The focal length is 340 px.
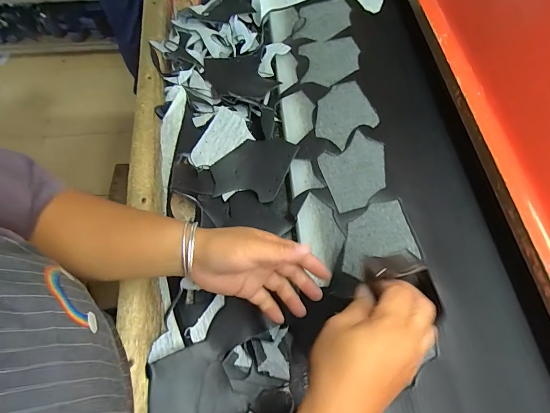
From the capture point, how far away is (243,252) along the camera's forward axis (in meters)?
0.324

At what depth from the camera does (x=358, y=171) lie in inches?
20.25

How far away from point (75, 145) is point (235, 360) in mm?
1553

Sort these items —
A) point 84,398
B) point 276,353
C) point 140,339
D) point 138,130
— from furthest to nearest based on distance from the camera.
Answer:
point 138,130
point 276,353
point 140,339
point 84,398

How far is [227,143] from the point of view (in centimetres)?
52.5

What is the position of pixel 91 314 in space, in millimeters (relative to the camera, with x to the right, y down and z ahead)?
(-142, 84, 264)

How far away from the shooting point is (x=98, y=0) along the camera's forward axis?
4.477ft

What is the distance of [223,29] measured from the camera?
639mm

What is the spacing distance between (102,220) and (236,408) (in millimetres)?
253

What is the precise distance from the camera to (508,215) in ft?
1.397

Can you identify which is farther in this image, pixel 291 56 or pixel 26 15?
pixel 26 15

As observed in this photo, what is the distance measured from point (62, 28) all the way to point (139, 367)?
5.581ft

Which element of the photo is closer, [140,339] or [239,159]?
[140,339]

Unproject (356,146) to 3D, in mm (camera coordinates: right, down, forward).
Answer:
(129, -94, 534)

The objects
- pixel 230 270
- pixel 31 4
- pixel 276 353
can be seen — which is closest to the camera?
pixel 230 270

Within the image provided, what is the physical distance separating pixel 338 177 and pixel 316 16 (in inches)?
14.46

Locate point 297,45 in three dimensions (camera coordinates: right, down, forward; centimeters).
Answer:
(4.1, -29.5, 62.6)

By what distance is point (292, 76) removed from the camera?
59.5 cm

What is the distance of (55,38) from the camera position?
1.554 m

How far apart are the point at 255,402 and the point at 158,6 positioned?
0.655 m

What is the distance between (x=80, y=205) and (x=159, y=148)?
18.2 cm

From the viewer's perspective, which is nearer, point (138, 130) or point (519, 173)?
point (519, 173)

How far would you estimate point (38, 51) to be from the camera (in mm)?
1612
